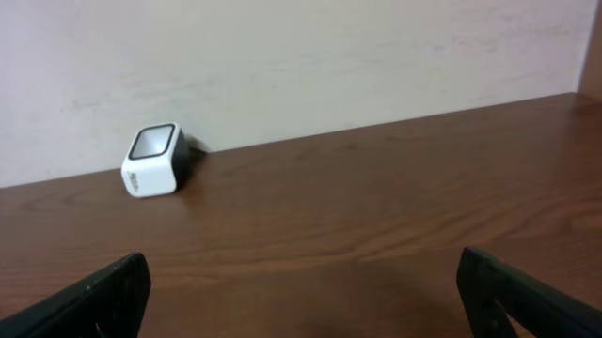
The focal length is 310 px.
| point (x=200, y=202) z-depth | 0.47 meters |
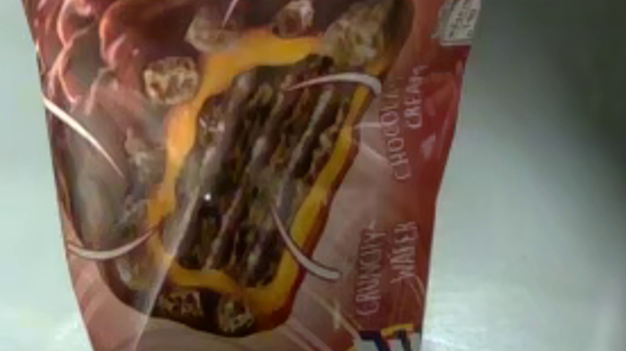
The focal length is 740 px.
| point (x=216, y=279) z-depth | 0.07 meters |
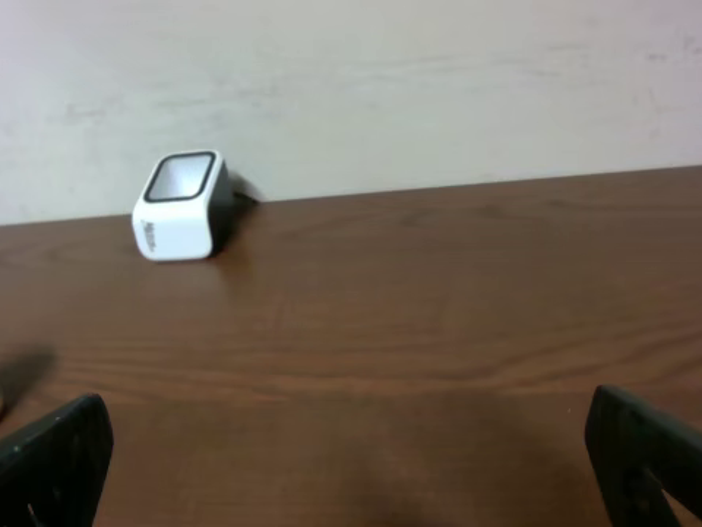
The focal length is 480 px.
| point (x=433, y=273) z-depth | 0.43 meters |
